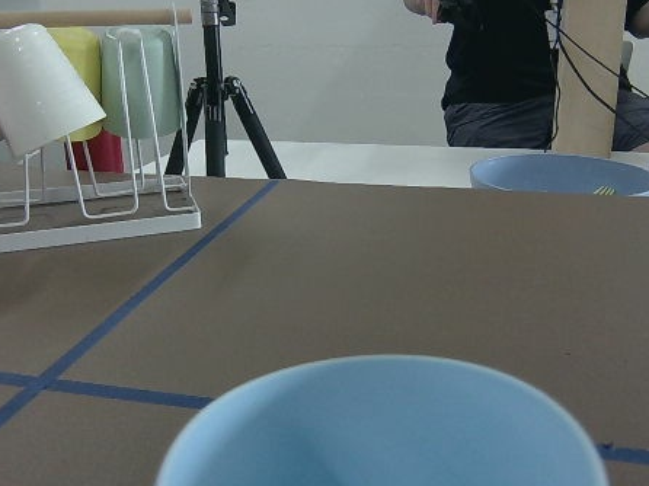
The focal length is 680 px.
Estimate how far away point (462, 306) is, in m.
0.417
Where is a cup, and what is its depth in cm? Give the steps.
Location: (40, 98)
Edges: (9, 29), (61, 139)
Span in pixels = sqrt((61 - 9)^2 + (139 - 29)^2) = 122 px
True span: about 8.6 cm
Depth = focal length * true span / span in pixels = 680 * 8.6 / 122 = 47.9 cm
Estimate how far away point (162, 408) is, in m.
0.318
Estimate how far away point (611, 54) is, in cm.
113.4
